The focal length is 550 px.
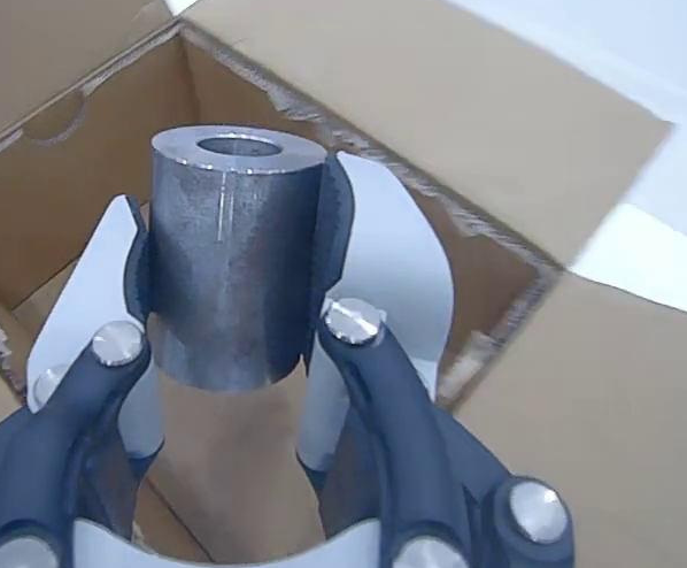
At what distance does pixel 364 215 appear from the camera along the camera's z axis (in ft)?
0.315

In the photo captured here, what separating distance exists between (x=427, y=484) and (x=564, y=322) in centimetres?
20.1

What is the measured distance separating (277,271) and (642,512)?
0.172 metres

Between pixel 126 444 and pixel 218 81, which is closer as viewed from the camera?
pixel 126 444

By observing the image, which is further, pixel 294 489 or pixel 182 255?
pixel 294 489

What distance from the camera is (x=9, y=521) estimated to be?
0.204ft

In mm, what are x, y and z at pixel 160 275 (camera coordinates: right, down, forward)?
(-37, 0, 112)

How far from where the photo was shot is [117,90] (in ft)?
1.173

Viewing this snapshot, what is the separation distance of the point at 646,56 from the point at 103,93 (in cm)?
153.7

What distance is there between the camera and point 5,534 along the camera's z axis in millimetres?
62

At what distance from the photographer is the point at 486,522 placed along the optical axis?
0.248 ft

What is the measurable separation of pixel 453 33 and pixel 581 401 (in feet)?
0.766

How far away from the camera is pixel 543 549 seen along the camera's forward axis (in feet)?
0.237

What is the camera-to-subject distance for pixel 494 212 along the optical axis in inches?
12.07

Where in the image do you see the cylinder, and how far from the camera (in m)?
(236, 270), 0.111 m

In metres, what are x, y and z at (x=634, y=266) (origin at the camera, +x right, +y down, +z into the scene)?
(0.228, -0.013, 0.481)

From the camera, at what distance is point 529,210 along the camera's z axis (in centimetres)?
30.8

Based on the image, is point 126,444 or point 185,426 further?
point 185,426
